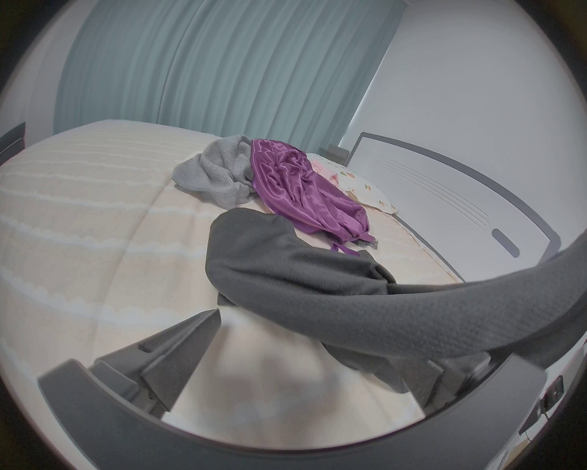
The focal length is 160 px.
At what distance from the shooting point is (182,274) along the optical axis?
0.13m

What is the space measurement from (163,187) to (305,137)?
150.8 cm

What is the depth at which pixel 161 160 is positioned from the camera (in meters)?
0.30

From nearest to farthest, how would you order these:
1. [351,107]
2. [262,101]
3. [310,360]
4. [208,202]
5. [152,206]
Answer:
[310,360], [152,206], [208,202], [262,101], [351,107]

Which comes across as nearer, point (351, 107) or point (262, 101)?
point (262, 101)

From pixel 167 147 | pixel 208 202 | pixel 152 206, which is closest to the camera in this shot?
pixel 152 206

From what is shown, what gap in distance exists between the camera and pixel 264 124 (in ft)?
3.95

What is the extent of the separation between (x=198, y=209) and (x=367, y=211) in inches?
25.73

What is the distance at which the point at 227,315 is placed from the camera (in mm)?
121

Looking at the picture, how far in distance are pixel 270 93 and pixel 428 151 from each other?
125.1 centimetres

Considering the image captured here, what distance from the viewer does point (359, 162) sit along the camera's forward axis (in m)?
1.14

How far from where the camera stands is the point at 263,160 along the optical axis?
0.27 meters

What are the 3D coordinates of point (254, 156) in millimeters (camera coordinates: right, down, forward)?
(-68, -140, 262)

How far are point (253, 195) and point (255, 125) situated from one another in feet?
4.13

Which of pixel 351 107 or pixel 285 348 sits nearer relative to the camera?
pixel 285 348

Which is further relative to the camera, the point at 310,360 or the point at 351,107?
the point at 351,107

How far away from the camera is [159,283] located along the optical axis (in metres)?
0.11

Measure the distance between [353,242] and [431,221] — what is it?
0.63 meters

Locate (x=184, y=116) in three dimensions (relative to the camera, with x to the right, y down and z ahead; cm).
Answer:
(-91.1, -99.4, 96.5)

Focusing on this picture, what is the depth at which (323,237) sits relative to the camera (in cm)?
29.6

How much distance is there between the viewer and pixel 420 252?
1.751 feet

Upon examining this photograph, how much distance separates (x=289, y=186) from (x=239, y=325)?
8.83 inches

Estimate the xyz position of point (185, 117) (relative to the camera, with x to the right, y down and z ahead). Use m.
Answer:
(-0.899, -0.982, 0.976)
